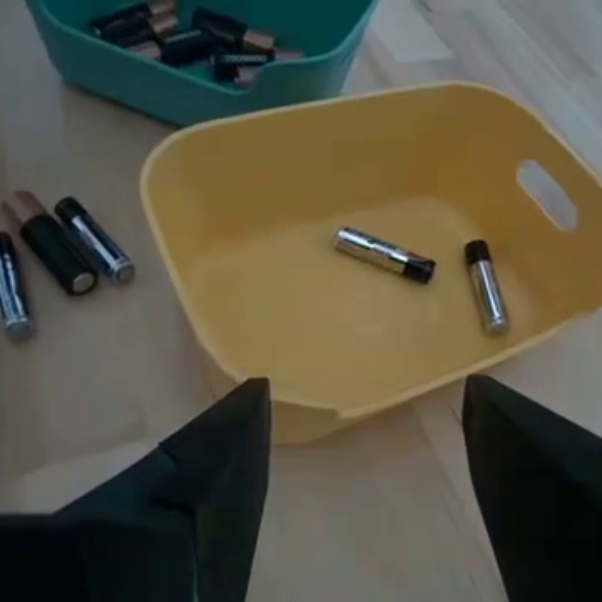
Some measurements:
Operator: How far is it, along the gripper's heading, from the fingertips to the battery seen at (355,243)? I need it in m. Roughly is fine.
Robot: Roughly 0.12 meters.
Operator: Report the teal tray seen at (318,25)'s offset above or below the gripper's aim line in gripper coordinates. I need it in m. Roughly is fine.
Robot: 0.09 meters up.
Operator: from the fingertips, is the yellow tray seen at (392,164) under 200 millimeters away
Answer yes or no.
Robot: Yes.
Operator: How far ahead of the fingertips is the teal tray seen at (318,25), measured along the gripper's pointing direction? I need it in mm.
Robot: Roughly 216 millimeters.
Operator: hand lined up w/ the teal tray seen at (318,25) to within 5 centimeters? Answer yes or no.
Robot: No.
